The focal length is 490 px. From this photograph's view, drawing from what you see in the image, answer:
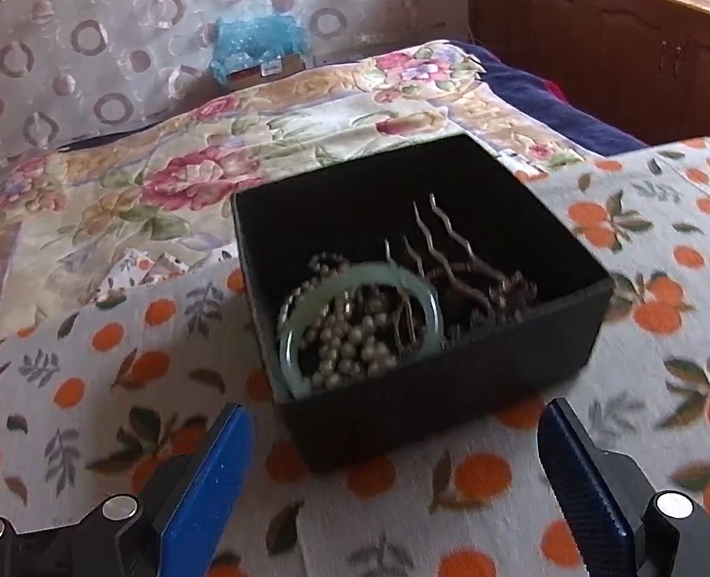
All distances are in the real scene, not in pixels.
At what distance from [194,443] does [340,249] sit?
0.414 feet

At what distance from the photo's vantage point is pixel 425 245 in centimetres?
23.7

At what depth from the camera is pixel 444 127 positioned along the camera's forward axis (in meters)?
0.995

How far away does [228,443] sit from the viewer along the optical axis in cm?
10.2

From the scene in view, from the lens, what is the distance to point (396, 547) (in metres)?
0.160

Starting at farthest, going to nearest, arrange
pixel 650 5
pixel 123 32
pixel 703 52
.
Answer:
pixel 123 32 > pixel 650 5 > pixel 703 52

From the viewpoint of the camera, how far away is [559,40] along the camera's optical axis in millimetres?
1531

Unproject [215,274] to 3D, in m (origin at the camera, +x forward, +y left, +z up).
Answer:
(0.280, 0.082, 0.008)

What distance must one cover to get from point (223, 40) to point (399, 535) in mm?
1984

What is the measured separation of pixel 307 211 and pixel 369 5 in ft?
6.326

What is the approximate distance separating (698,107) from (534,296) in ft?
4.538

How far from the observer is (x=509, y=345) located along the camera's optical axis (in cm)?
16.1

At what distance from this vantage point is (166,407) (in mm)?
217

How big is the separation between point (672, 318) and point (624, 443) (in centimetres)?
8.1

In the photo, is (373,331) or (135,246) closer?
(373,331)

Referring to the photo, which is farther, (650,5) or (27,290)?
(650,5)

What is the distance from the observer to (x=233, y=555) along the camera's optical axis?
16.4 centimetres

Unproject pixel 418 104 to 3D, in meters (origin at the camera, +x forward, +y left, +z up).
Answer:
(1.099, -0.146, 0.435)

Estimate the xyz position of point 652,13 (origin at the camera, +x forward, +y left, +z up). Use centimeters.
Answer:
(109.2, -86.6, 82.7)

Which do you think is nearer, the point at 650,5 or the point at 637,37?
the point at 650,5

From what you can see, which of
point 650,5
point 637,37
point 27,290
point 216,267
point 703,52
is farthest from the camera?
point 637,37

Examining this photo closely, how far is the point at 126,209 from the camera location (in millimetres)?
941

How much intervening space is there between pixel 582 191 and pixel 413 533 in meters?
0.238
